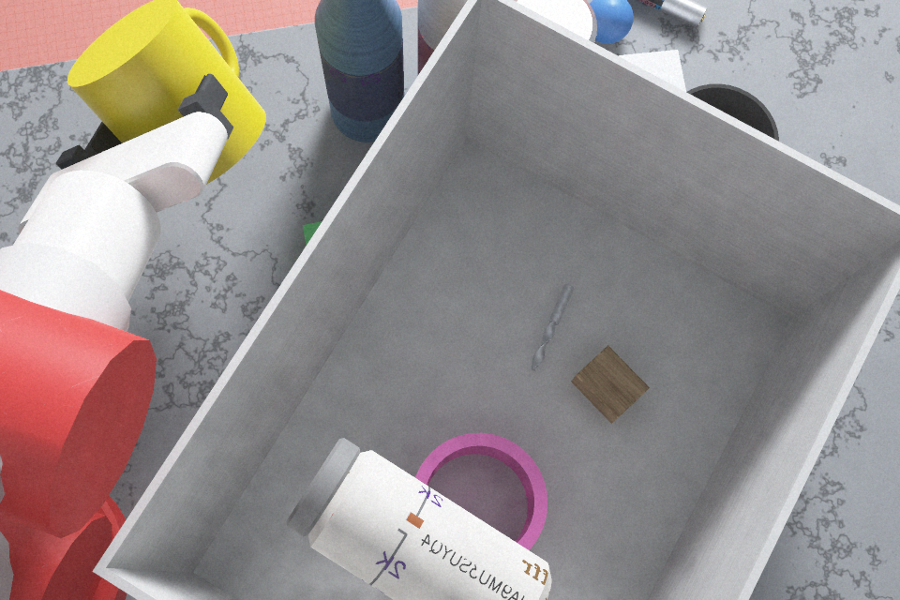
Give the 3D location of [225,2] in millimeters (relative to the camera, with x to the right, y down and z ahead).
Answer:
(-408, -540, 1907)

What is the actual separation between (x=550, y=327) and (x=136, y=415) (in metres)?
0.348

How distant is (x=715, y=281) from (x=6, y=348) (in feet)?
1.748

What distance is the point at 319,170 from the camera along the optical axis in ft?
2.743

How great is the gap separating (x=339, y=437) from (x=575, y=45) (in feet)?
1.093

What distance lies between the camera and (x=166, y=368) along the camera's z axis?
2.594 ft

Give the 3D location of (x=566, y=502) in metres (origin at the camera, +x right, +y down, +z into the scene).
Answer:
(0.086, 0.148, 0.770)

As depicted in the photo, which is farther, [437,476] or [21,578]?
[437,476]

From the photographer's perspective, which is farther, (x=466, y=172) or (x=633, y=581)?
(x=466, y=172)

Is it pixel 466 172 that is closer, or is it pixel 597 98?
pixel 597 98

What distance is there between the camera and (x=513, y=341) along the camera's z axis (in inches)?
31.53

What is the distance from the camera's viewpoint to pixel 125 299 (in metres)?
0.559

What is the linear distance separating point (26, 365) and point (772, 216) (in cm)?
46.2

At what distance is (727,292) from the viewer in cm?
81.6

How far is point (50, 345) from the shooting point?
19.06 inches

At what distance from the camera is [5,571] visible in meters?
0.607

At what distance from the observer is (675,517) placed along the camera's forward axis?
770 millimetres
